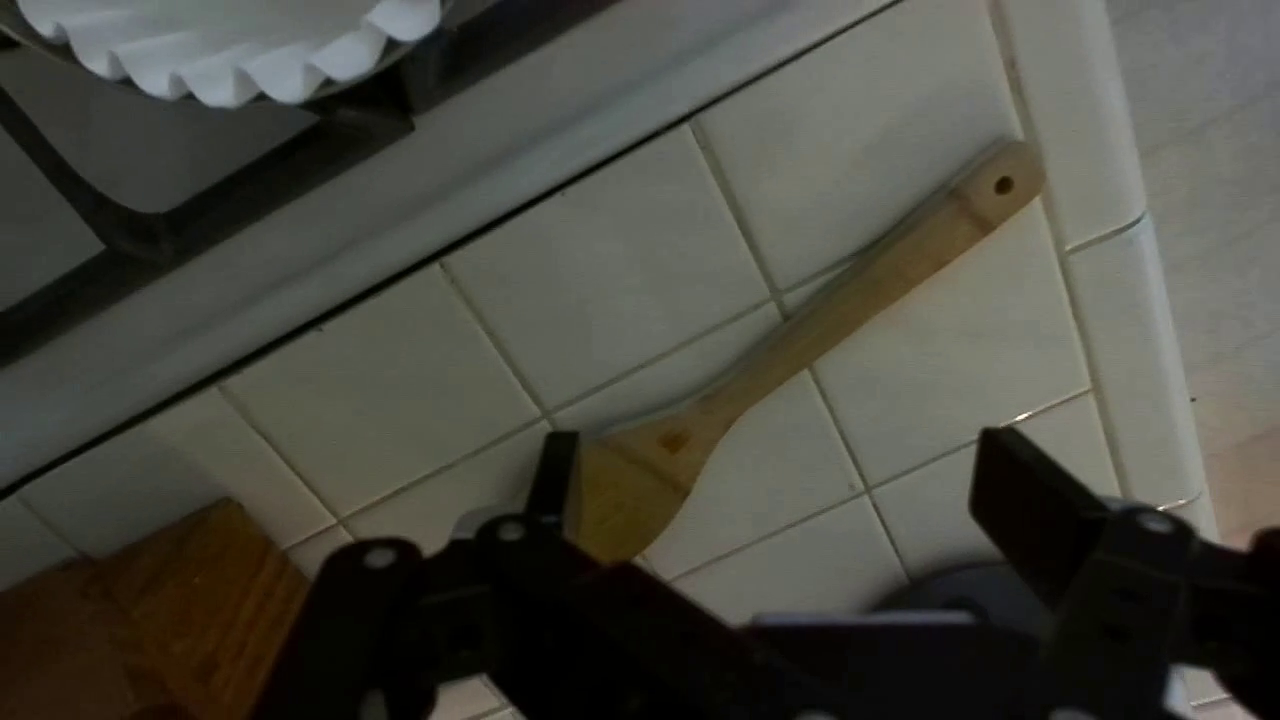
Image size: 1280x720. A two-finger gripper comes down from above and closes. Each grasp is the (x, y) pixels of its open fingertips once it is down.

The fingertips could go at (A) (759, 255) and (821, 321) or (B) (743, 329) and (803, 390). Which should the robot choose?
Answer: B

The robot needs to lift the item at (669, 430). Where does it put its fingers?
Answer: [[751, 320], [817, 381]]

